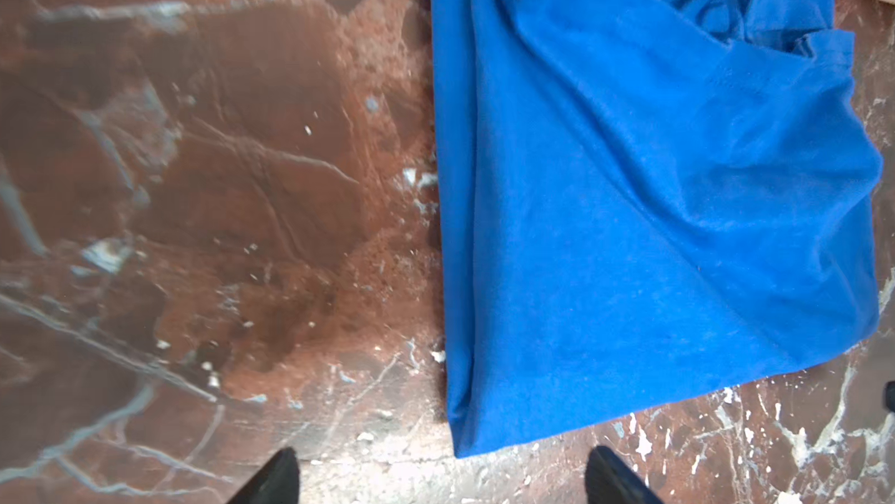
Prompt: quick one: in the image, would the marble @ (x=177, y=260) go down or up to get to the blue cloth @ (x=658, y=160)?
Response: up

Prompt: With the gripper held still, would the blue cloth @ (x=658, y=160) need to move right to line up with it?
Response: no

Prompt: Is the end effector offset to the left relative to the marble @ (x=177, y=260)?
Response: no

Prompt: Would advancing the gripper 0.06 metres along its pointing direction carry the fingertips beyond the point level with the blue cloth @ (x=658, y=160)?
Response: no

